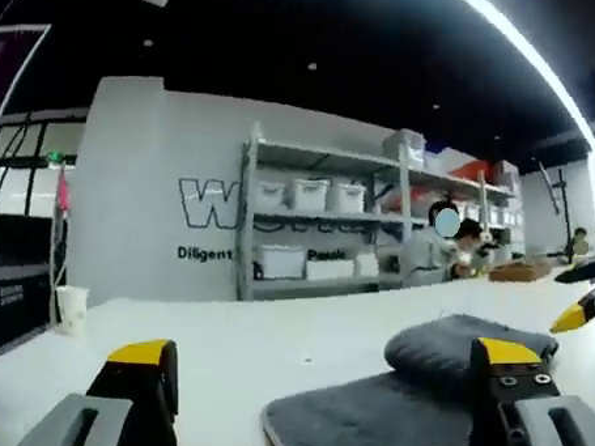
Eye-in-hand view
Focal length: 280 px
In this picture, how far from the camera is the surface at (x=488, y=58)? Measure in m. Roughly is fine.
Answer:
1.94 m.
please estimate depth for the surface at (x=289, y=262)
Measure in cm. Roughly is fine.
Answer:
236 cm.
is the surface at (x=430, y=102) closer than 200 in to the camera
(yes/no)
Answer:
Yes.
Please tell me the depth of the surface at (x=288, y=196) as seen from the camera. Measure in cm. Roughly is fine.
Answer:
242 cm.
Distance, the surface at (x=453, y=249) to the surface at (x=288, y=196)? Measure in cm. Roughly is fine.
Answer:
142 cm.
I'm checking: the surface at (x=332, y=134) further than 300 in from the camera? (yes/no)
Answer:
No.
